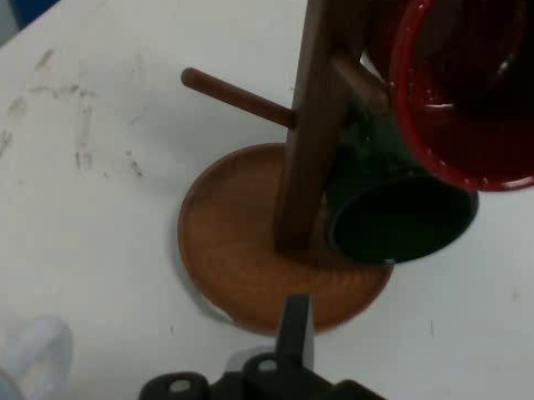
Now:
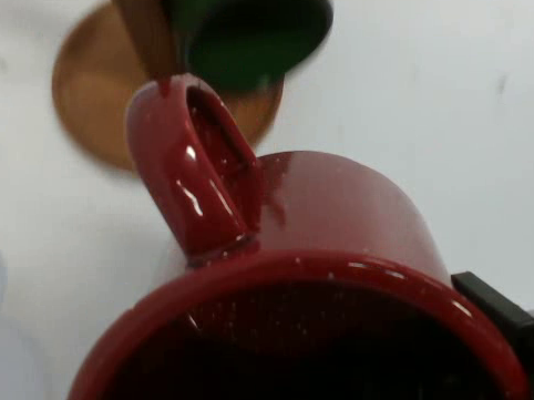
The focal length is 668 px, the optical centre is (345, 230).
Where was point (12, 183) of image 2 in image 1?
[111, 287]
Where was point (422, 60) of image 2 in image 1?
[524, 289]
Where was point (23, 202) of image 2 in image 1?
[115, 308]
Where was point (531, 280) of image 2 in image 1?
out of view
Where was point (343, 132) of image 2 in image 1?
[436, 333]
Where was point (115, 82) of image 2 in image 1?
[240, 224]
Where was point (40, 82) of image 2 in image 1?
[170, 203]
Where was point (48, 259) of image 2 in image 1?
[117, 372]
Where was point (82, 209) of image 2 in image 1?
[167, 332]
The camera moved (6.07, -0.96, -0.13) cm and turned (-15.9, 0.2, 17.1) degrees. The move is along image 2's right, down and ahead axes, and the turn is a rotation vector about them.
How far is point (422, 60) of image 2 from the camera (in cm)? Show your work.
Match in image 1: (524, 289)
Lens distortion: small
With the camera's turn undone = (524, 289) rotated by (15.9, -0.2, -17.1) degrees = (508, 48)
Parallax in x = 508 - 422 = 86 px
Pixels from centre = 508 - 345 = 163 px
Depth = (focal length × move right - pixels from centre × move ahead) / parallax = (668 × 6.07 - 163 × (-0.13)) / 86 = (4054.76 - (-21.19)) / 86 = 4075.95 / 86 = 47.4 cm
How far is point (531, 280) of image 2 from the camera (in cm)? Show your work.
Match in image 1: out of view, so can't triangulate
Depth ≈ 43.8 cm
